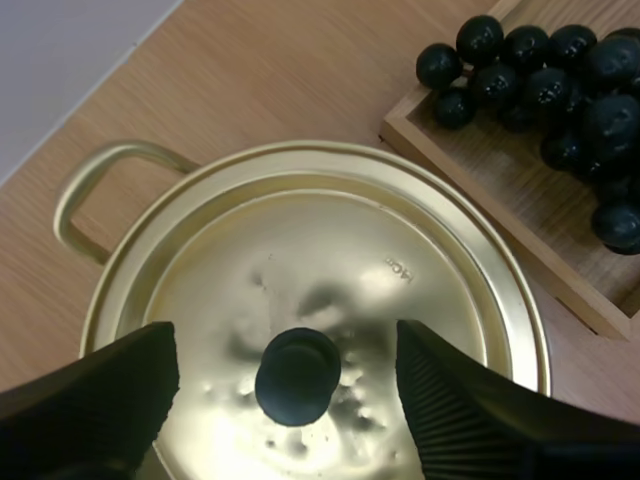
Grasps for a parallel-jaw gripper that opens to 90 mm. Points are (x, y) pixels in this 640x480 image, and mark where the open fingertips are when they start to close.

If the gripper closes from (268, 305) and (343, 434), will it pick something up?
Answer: Yes

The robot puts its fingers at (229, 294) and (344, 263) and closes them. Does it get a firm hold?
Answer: No

